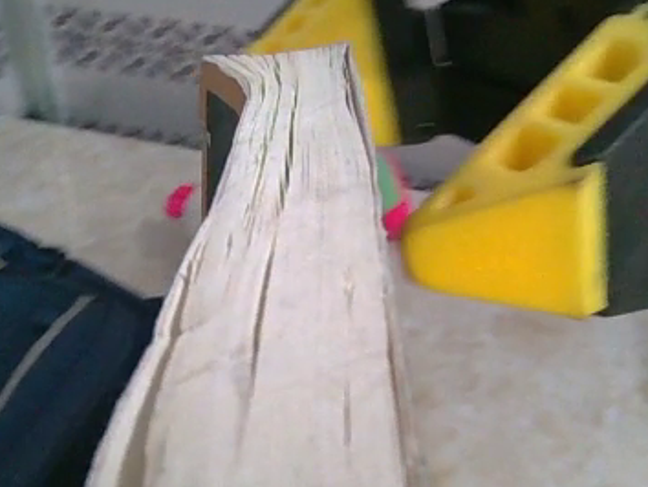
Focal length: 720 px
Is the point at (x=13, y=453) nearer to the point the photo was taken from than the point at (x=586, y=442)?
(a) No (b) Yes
b

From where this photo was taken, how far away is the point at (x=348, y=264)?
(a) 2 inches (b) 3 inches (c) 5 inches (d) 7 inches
b

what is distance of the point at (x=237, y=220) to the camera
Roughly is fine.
3 inches

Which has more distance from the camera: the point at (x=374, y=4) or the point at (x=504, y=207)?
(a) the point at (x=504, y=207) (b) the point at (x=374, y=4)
b

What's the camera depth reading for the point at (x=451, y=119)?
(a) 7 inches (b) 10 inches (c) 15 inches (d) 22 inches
b

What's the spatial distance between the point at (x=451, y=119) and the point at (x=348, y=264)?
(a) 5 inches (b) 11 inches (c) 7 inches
c

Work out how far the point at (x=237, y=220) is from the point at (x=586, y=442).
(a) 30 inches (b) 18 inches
b

